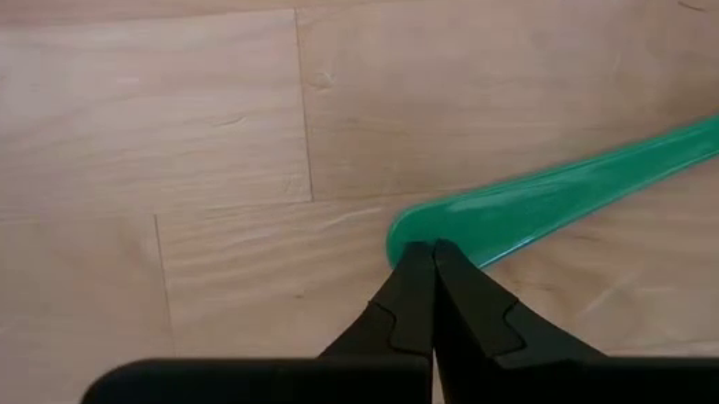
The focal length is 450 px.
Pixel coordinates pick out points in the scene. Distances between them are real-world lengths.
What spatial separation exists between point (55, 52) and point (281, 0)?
52mm

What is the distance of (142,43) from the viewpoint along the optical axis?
102mm

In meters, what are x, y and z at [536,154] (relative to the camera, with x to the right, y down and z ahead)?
(0.043, -0.012, 0.106)

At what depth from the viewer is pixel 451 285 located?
82mm

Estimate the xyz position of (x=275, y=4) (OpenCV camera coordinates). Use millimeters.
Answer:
(-19, -44, 100)

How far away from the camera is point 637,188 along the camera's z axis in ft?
0.328

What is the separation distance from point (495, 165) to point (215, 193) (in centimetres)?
6.8

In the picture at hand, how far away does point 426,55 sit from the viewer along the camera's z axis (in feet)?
0.335

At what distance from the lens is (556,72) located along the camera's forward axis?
0.336ft

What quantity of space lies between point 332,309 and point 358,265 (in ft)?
0.042

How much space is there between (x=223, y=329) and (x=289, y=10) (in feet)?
0.256

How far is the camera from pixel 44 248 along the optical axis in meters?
0.110

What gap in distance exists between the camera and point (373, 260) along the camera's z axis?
0.111 m

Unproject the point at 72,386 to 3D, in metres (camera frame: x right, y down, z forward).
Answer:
(-0.071, 0.046, 0.115)

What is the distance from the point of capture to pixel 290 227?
109 mm

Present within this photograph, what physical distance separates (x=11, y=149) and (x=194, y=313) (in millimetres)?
57

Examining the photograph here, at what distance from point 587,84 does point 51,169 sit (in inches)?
5.04

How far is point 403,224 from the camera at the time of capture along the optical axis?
0.108 meters
